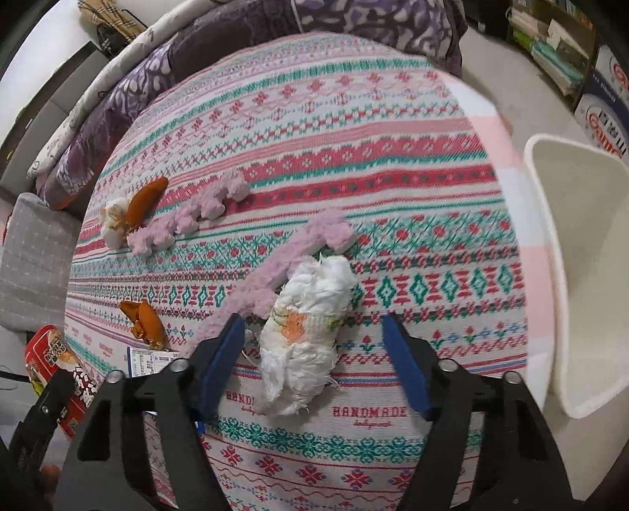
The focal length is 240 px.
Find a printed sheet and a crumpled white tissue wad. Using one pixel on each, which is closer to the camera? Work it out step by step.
Printed sheet: at (151, 359), depth ≈ 14.0 cm
Crumpled white tissue wad: at (306, 333), depth ≈ 10.6 cm
Compare the depths: 10.6 < 14.0
Answer: crumpled white tissue wad
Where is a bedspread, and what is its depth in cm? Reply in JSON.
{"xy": [353, 118], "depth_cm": 16.7}
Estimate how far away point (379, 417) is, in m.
0.107
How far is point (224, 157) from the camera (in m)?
0.197
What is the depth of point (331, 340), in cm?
11.1
